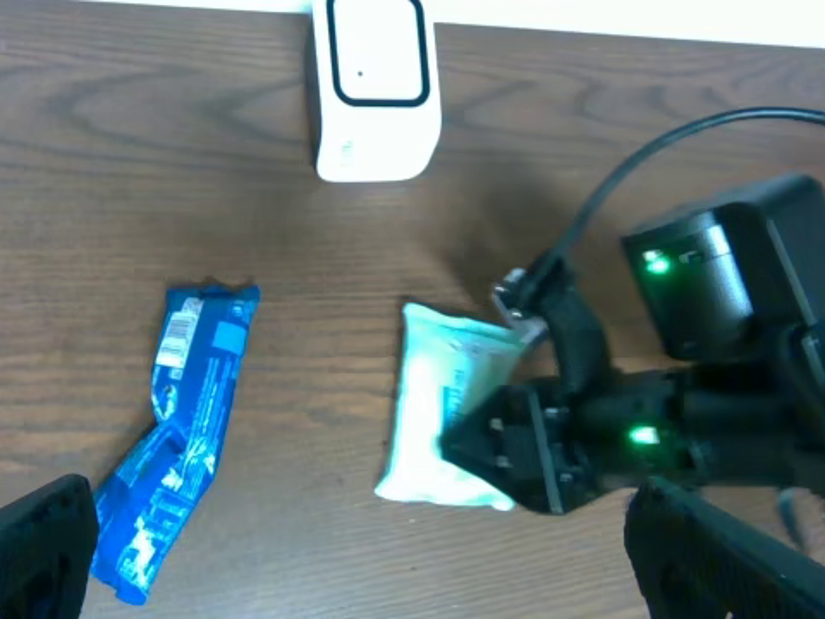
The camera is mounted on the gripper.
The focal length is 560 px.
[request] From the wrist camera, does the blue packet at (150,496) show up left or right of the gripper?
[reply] Left.
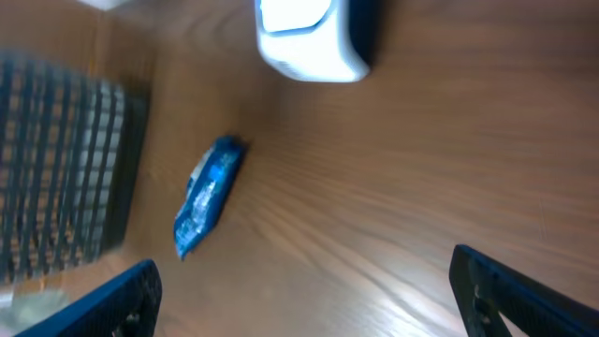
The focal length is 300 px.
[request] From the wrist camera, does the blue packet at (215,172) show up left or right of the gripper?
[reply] Left.
